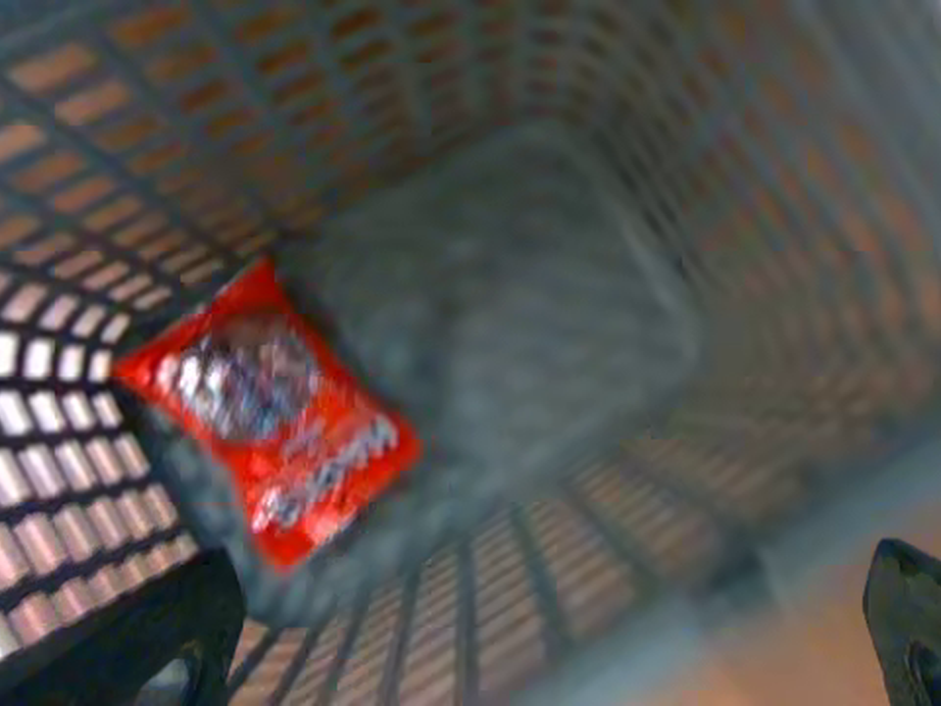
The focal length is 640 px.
1. Are my finger tips less than 10 cm off from the red crinkly plastic packet?
no
2. hmm, the basket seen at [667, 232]... left of my hand or right?
right
3. how far forward along the tool axis is the basket relative to the finger tips
Use cm.
34.2 cm
